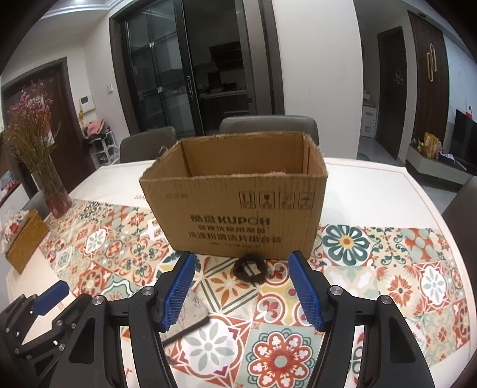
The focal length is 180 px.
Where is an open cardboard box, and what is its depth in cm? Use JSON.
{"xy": [238, 215], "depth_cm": 21.9}
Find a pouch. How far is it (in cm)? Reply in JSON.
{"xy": [193, 313], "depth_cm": 20.9}
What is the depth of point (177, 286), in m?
0.085
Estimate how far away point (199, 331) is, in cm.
19.7
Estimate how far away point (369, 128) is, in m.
2.571
